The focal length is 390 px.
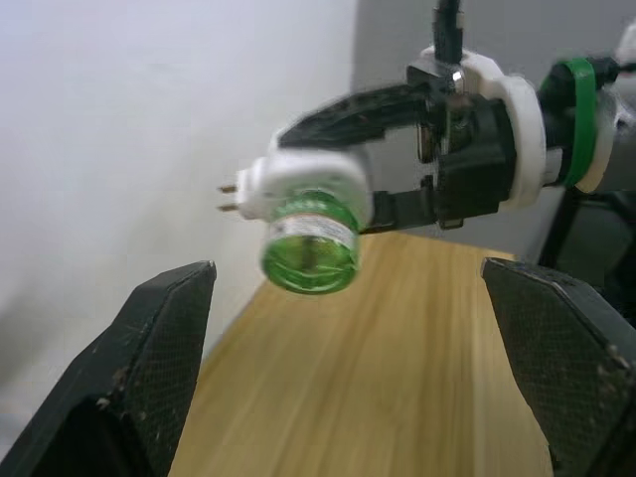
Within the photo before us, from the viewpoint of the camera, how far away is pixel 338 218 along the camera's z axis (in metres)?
0.152

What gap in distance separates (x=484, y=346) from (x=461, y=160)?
0.246 m

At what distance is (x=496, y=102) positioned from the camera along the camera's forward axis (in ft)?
0.544

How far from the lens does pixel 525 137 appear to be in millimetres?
157

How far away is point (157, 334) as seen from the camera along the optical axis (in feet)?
0.220

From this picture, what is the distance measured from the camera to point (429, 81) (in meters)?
0.171

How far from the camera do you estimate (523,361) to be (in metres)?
0.084

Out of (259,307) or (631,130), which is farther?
(259,307)

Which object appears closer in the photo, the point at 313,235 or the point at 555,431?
the point at 555,431

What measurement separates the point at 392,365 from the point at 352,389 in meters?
0.044

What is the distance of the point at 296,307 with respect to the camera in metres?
0.393

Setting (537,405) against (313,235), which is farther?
(313,235)

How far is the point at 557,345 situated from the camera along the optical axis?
2.81 inches

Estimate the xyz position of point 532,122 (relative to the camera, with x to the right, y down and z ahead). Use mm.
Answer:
(87, -47, 157)

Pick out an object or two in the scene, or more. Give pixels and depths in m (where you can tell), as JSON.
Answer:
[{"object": "green liquid bottle", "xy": [309, 248]}, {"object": "heater", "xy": [303, 190], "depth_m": 0.162}]

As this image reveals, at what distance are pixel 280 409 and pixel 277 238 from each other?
0.636ft

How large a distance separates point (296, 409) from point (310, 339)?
73mm

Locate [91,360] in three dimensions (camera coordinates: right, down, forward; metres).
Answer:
(-0.035, 0.019, 0.061)
